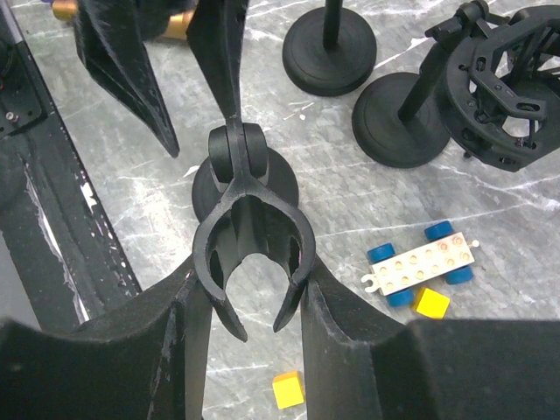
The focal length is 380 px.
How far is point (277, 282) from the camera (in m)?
0.41
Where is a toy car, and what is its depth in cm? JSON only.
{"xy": [439, 258], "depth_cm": 37.4}
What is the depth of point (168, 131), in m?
0.24
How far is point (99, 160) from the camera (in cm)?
45.5
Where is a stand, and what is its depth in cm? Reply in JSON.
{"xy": [329, 52], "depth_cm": 43.4}
